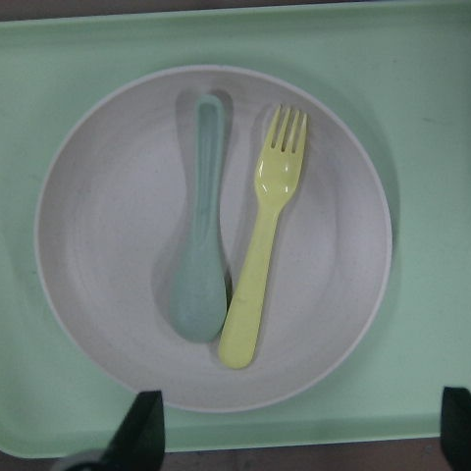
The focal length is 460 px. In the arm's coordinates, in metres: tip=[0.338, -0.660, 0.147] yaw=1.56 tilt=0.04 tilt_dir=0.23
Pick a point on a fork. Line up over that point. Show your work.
Fork: pixel (278, 169)
Where the gripper would land: (283, 297)
Error right in the picture ≈ -0.002 m
Error up in the picture ≈ 0.079 m
Picture right, in the arm's axes = (cos(yaw), sin(yaw)) = (cos(1.56), sin(1.56)) = (0.011, 1.000)
Picture up, in the arm's axes = (-sin(yaw), cos(yaw)) = (-1.000, 0.011)
Move = error right × picture right + error up × picture up = -0.002 × (0.011, 1.000) + 0.079 × (-1.000, 0.011) = (-0.079, -0.001) m
New position = tip + move = (0.338, -0.660) + (-0.079, -0.001) = (0.259, -0.661) m
Length of the move = √((-0.079)² + (-0.001)²) = 0.079 m
Lined up before moving (within 0.02 m)? 0.079 ≥ 0.02, so no
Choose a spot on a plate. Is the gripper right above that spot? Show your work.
Plate: pixel (112, 216)
Where the gripper would land: (283, 297)
Error right in the picture ≈ -0.101 m
Error up in the picture ≈ 0.054 m
Picture right, in the arm's axes = (cos(yaw), sin(yaw)) = (cos(1.56), sin(1.56)) = (0.011, 1.000)
Picture up, in the arm's axes = (-sin(yaw), cos(yaw)) = (-1.000, 0.011)
Move = error right × picture right + error up × picture up = -0.101 × (0.011, 1.000) + 0.054 × (-1.000, 0.011) = (-0.055, -0.100) m
New position = tip + move = (0.338, -0.660) + (-0.055, -0.100) = (0.283, -0.760) m
Length of the move = √((-0.055)² + (-0.100)²) = 0.114 m
Lined up (within 0.02 m)? 0.114 ≥ 0.02, so no
